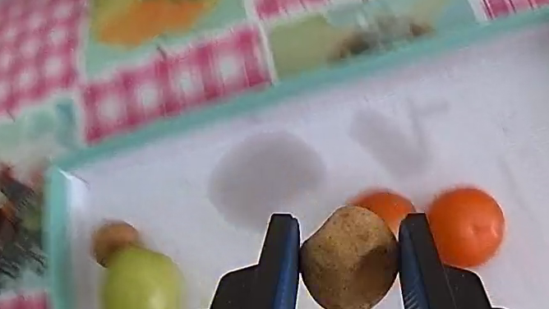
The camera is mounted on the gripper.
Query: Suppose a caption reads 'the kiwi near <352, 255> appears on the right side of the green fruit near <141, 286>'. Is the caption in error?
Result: no
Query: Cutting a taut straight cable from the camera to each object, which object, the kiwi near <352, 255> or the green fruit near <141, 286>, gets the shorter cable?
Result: the kiwi
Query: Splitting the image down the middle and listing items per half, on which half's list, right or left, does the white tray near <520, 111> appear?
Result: right
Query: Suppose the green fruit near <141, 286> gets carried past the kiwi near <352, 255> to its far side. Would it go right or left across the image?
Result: right
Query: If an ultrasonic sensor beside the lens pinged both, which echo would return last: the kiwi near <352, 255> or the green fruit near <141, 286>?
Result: the green fruit
